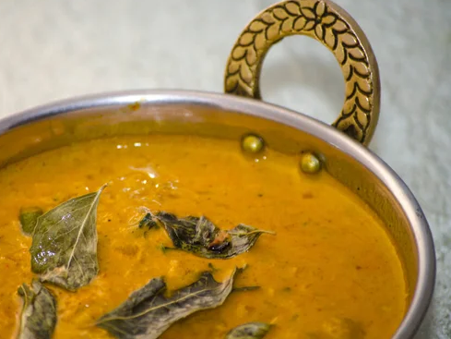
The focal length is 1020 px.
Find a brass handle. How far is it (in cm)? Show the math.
Position in the image: (331, 37)
Opposite edges: (246, 26), (379, 89)
Size in pixels = √((379 − 246)² + (89 − 26)²) = 147 px
Real size ≈ 4.0 cm
Distance = focal length × real size / size in pixels = 1020 × 4.0 / 147 = 27.8 cm
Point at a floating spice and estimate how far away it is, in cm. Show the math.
Position in the image: (204, 236)
Opposite edges: (139, 223), (273, 234)
Size in pixels = √((273 − 139)² + (234 − 223)²) = 134 px
Real size ≈ 3.4 cm
Distance = focal length × real size / size in pixels = 1020 × 3.4 / 134 = 25.9 cm
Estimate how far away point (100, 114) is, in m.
0.30
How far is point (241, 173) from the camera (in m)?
0.29
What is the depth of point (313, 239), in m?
0.27
